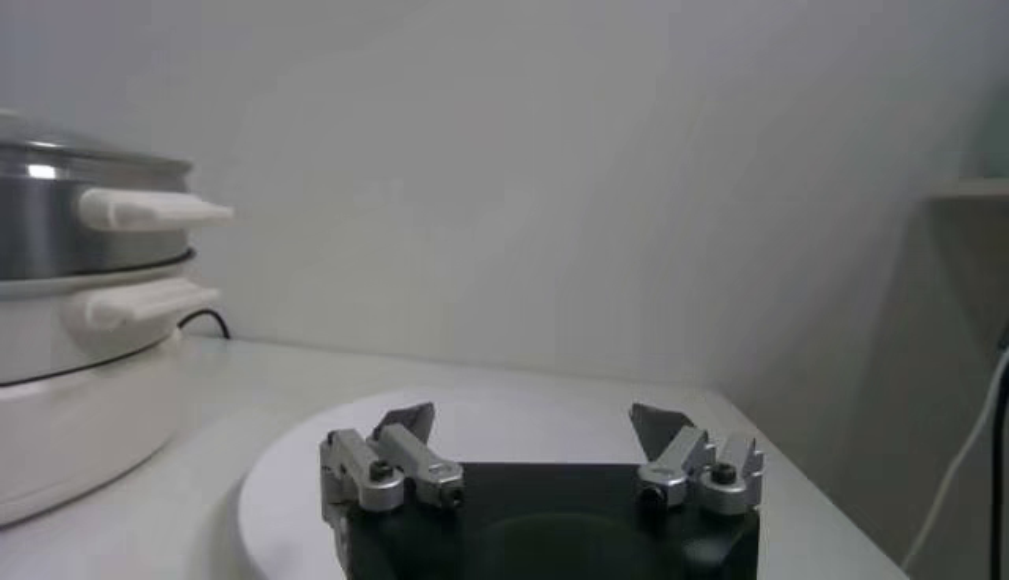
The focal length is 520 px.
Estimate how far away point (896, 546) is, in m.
0.68
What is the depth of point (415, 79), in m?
0.61
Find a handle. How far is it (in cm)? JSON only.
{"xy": [117, 210], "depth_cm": 29.9}
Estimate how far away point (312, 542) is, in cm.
29.6
